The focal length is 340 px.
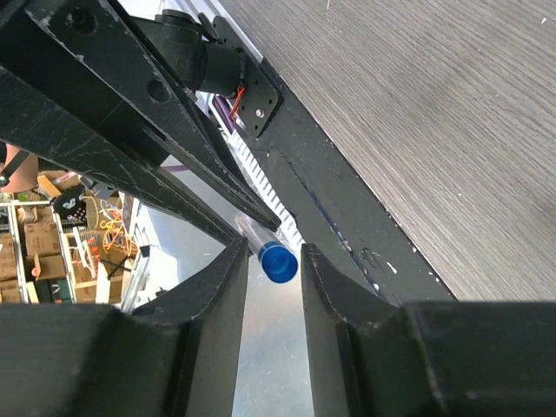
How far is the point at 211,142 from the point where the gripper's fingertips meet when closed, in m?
0.06

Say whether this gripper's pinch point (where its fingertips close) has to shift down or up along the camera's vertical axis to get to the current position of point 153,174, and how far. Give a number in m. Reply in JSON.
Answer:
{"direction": "up", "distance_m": 0.032}

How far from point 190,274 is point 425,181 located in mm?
471

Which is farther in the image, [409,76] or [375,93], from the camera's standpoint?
[375,93]

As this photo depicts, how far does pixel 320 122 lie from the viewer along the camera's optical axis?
369mm

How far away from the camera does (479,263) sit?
0.846 feet

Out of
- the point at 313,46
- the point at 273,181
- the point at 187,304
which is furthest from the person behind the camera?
the point at 273,181

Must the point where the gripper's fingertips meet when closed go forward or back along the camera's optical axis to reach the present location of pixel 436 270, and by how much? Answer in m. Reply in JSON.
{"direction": "forward", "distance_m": 0.134}

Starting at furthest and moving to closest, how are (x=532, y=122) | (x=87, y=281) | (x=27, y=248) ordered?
(x=27, y=248) > (x=87, y=281) > (x=532, y=122)

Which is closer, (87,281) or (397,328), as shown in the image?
(397,328)

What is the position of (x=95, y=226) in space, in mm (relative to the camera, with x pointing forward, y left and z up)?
(3390, 1848, -182)

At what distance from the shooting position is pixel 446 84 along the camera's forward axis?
0.27 m

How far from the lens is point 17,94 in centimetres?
11.1

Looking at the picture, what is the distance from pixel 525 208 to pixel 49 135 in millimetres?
278

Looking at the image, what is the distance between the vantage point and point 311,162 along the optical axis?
1.256 ft

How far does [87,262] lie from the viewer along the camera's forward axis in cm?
312.2

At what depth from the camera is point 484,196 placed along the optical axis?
252 mm

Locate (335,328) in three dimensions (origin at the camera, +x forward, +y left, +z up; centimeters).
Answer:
(5.7, -0.9, -2.0)

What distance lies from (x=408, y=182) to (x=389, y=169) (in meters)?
0.02

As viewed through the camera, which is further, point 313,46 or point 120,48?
point 313,46

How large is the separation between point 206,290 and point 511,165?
0.24 meters

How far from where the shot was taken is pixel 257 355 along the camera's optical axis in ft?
1.59

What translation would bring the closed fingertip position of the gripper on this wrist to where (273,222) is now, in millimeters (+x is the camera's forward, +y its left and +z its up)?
(13, 0, 11)

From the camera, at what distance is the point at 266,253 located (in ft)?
0.42

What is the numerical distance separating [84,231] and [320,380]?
3813 millimetres

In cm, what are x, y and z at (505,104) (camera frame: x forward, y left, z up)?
(23.8, -16.0, 7.3)

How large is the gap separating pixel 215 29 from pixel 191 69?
0.15 metres
